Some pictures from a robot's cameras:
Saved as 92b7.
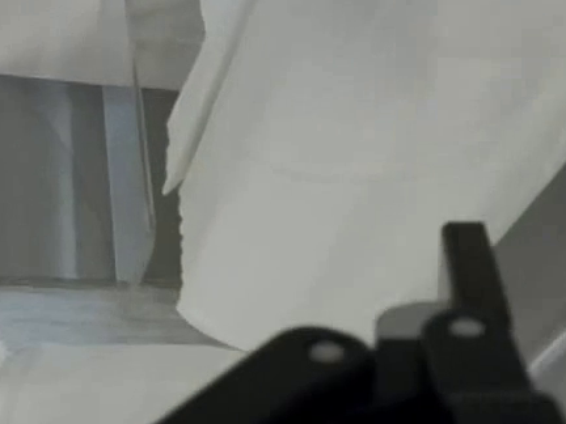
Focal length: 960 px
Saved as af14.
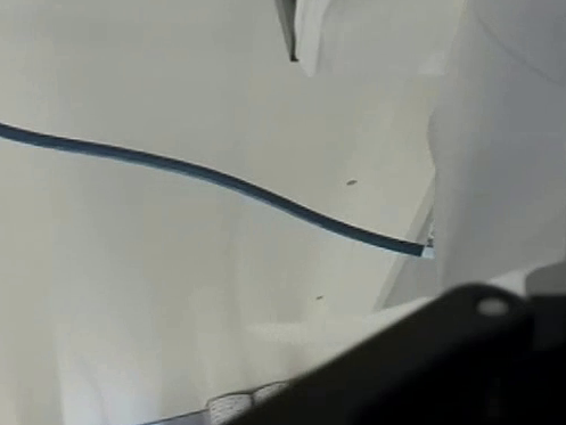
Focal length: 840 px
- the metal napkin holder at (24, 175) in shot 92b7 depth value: 44.6 cm.
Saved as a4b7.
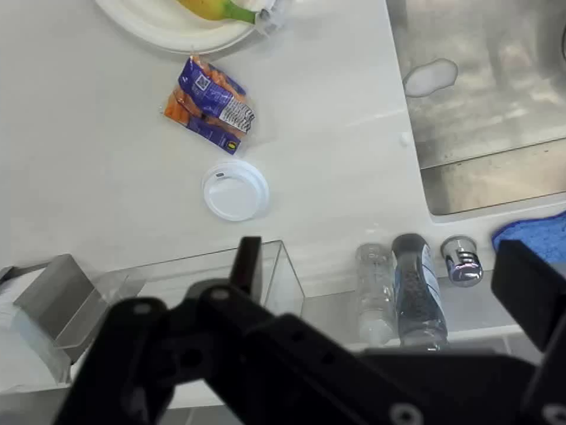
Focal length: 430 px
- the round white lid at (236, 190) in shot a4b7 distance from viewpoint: 56.5 cm.
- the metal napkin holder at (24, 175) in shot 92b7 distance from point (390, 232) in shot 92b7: 23.5 cm.
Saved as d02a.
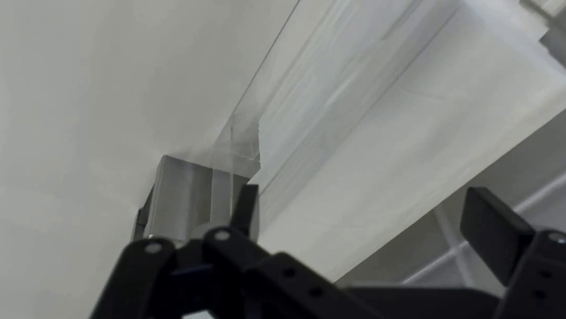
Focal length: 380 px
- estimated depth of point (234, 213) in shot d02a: 13.1 cm.
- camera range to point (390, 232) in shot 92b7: 26.3 cm.
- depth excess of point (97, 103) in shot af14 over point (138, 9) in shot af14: 11.5 cm.
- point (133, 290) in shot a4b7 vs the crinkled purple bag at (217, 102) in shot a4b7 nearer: The crinkled purple bag at (217, 102) in shot a4b7.
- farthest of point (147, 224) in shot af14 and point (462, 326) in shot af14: Point (147, 224) in shot af14.
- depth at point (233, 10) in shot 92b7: 27.3 cm.
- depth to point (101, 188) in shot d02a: 50.1 cm.
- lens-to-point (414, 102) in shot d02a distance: 18.9 cm.
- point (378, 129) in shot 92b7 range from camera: 23.1 cm.
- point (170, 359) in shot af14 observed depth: 166.1 cm.
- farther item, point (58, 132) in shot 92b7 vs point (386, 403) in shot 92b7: Point (58, 132) in shot 92b7.
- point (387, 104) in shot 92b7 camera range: 22.4 cm.
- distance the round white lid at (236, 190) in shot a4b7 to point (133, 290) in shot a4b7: 27.3 cm.
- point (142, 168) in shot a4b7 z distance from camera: 58.8 cm.
